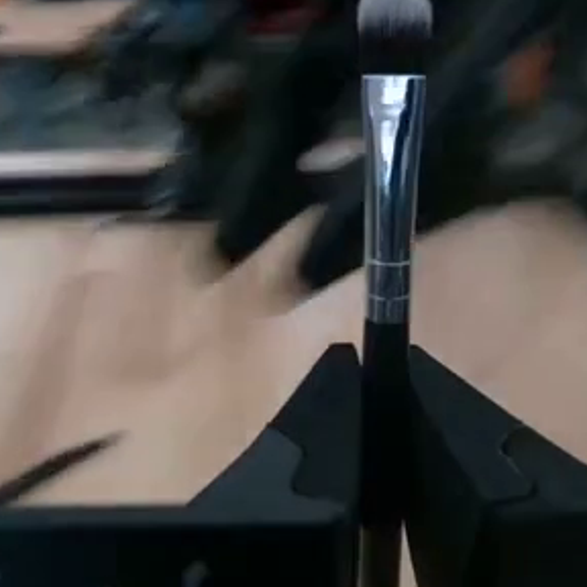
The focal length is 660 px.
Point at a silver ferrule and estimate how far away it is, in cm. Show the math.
Pixel: (390, 92)
Edge pixels: (394, 76), (394, 323)
Size in pixels = 323 - 76 = 247 px
Actual size ≈ 3.4 cm
Distance from the camera = focal length · actual size / size in pixels = 660 · 3.4 / 247 = 9.1 cm
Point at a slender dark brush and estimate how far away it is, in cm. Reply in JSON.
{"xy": [396, 15], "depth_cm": 8.8}
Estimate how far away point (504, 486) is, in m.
0.062
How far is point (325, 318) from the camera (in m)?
0.520
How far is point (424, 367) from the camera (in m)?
0.094
